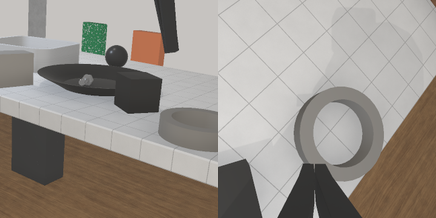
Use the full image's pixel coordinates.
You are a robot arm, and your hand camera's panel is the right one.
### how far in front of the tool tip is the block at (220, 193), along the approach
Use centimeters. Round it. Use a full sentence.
The along-axis distance from the fingertips to the block at (220, 193) works out to 2 cm.

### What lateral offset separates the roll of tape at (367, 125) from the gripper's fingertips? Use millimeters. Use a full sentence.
The left/right gap between the gripper fingers and the roll of tape at (367, 125) measures 69 mm right.

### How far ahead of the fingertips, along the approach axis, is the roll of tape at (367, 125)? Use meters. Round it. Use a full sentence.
In the gripper's forward direction, the gap from the tips to the roll of tape at (367, 125) measures 0.12 m.

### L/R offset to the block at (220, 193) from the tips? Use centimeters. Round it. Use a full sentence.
The left/right gap between the gripper fingers and the block at (220, 193) measures 7 cm left.

